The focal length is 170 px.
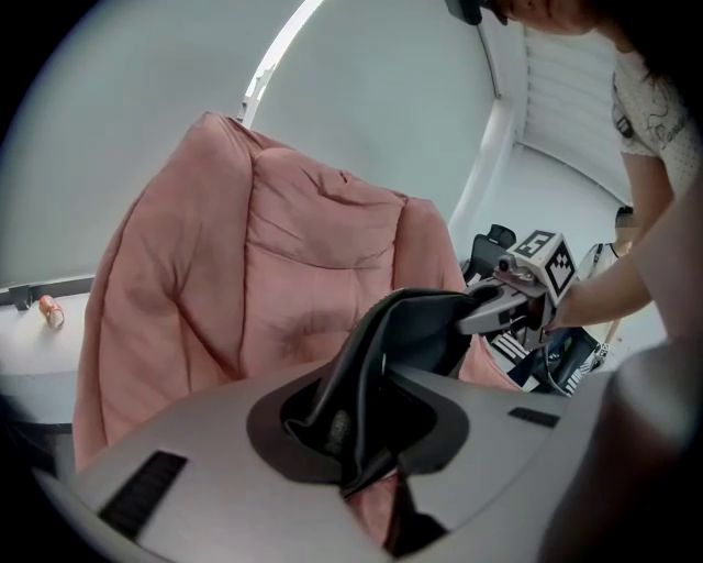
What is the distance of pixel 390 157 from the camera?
617 millimetres

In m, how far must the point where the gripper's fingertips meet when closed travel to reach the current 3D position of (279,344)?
0.21

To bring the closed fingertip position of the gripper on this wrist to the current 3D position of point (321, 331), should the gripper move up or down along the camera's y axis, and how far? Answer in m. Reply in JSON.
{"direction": "down", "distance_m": 0.050}

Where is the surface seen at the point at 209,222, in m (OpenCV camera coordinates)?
(-0.179, -0.071, 0.160)

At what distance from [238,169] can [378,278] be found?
1.166ft

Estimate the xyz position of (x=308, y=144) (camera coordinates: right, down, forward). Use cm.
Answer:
(-13.6, -40.5, 40.4)

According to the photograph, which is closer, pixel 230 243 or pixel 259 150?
pixel 230 243

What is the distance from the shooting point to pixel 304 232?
11.56 inches

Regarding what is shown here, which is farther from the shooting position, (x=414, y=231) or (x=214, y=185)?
(x=414, y=231)

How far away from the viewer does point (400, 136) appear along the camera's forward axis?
0.58m

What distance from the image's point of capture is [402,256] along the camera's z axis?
427 millimetres

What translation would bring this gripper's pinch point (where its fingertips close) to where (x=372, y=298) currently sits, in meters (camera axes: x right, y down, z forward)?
(0.037, -0.010, 0.278)

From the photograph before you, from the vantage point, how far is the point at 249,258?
9.61 inches

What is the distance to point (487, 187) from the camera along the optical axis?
1191 millimetres

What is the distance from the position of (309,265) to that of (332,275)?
0.06 m

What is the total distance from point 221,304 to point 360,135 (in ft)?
2.15

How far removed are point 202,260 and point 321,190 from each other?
0.23 m

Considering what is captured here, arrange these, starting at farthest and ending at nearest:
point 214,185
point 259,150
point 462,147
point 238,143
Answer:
point 462,147 > point 259,150 > point 238,143 > point 214,185

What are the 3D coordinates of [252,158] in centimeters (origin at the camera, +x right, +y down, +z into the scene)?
(-17.7, -21.1, 22.4)

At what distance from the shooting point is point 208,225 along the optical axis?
0.16 meters

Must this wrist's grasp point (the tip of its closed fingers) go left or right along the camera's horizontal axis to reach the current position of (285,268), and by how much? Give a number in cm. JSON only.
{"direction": "left", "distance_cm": 13.2}

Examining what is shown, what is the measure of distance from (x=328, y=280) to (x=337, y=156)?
1.451 ft

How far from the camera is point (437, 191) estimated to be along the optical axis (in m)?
0.99

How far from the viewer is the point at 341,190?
12.45 inches

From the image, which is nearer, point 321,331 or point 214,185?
point 214,185

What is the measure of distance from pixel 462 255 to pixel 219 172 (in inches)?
75.72

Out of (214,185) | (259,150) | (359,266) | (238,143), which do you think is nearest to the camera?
(214,185)
